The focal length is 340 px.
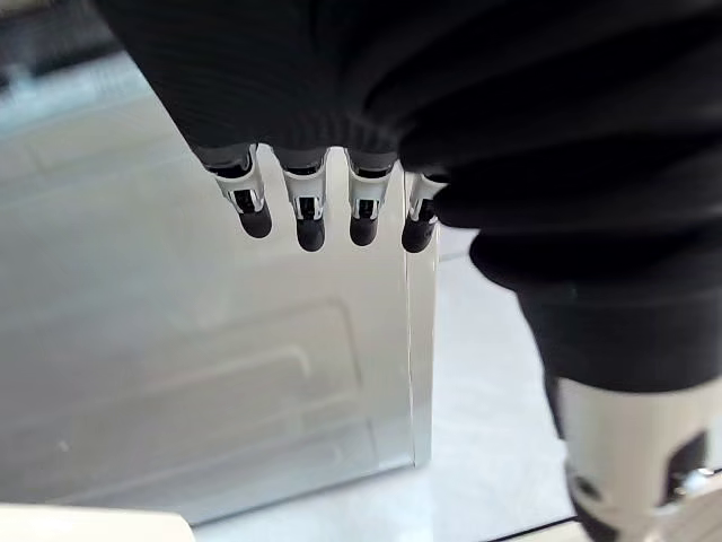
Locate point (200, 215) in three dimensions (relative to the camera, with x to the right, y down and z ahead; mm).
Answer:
(-81, -32, 162)

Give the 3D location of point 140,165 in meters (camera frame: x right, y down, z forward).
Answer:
(-0.096, -0.049, 0.142)

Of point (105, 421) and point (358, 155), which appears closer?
point (358, 155)

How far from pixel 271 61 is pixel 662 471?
0.136 metres

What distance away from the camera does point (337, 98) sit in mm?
62

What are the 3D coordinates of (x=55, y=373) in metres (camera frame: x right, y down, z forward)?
(-0.187, 0.052, 0.202)

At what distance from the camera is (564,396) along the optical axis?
9.1 centimetres

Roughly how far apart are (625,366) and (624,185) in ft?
0.141

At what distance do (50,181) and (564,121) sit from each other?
0.181 m

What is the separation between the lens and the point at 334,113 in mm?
66

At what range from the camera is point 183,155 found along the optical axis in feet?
0.474

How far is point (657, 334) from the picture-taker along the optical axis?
0.213ft

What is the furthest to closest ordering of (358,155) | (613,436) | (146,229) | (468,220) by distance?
(146,229), (358,155), (613,436), (468,220)

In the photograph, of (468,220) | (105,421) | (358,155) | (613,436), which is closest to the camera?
(468,220)

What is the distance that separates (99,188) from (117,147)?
0.068 feet

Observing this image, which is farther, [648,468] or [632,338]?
[648,468]

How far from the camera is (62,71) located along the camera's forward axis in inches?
4.64

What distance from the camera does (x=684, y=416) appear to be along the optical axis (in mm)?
78

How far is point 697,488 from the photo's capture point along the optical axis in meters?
0.098

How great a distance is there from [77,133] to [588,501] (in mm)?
225

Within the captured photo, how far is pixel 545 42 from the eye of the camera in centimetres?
4.2

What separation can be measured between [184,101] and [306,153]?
34 millimetres

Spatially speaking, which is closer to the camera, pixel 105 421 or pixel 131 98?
pixel 131 98
